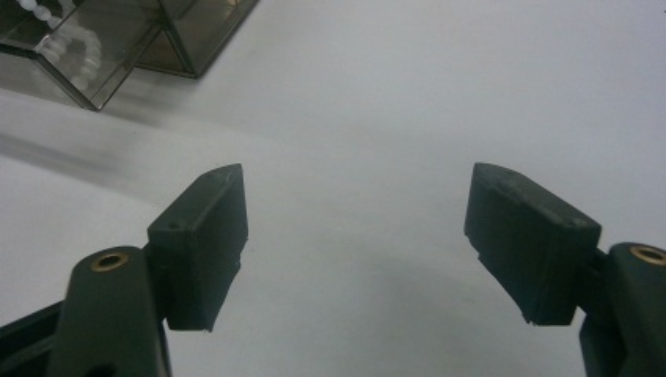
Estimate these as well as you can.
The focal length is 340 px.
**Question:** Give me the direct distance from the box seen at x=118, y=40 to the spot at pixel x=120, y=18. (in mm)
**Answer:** Best guess: 9 mm.

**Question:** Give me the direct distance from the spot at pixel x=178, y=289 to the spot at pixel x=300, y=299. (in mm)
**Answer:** Best guess: 72 mm.

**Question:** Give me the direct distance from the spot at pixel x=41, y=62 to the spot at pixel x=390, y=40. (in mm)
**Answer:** Best guess: 171 mm.

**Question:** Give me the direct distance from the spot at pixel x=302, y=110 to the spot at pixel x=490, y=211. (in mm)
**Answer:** Best guess: 121 mm.

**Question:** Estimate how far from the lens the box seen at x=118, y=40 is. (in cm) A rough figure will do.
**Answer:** Somewhere near 15 cm.

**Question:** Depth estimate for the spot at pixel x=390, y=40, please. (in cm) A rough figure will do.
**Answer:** It's roughly 21 cm from the lens.

